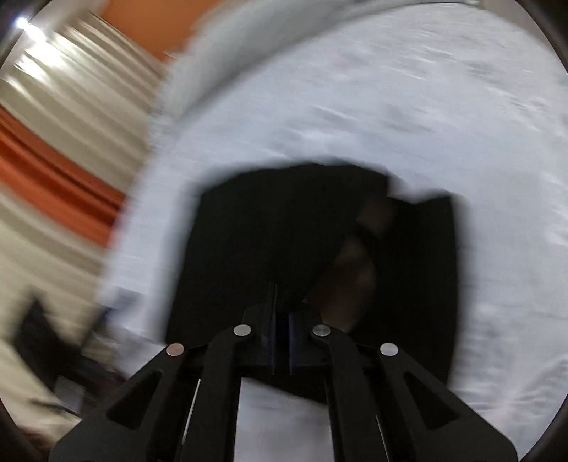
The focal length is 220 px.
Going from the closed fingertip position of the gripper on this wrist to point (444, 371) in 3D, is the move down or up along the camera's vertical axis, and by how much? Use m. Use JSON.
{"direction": "down", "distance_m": 0.062}

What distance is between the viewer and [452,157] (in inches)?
6.36

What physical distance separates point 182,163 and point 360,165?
557 mm

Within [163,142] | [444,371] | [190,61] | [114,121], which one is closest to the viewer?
[444,371]

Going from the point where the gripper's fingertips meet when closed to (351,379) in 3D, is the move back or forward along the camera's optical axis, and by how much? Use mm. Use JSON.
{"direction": "back", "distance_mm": 77}

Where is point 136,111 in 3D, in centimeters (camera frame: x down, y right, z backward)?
(-106.9, -130.1, -140.9)

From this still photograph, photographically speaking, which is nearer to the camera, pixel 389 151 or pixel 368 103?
pixel 389 151

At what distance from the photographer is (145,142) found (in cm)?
150.5

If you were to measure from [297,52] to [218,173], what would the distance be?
547 millimetres

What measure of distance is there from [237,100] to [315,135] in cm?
44.7

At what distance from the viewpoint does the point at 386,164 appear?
0.206 meters

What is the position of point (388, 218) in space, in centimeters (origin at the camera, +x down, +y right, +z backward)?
(-1.1, 9.4, -17.9)

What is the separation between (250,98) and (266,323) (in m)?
0.609

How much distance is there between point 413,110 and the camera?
211mm

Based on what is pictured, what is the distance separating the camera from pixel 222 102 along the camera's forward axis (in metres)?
0.688

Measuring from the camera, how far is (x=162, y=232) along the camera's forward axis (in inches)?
18.17

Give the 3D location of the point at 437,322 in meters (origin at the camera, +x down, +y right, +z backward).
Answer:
(0.067, 0.113, -0.119)

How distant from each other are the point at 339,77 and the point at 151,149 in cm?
180.0

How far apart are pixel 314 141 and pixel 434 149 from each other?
163 millimetres

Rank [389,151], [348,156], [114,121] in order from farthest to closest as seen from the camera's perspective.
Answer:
[114,121] > [348,156] > [389,151]

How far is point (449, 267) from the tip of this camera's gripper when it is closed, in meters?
0.129

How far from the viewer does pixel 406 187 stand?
0.602 ft

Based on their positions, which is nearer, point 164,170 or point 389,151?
point 389,151

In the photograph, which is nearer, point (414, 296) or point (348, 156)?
point (414, 296)

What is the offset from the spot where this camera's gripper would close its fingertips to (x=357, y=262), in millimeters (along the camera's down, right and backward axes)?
(-9, 63, -49)

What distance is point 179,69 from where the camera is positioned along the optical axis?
71.4 centimetres

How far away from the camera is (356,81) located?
11.83 inches
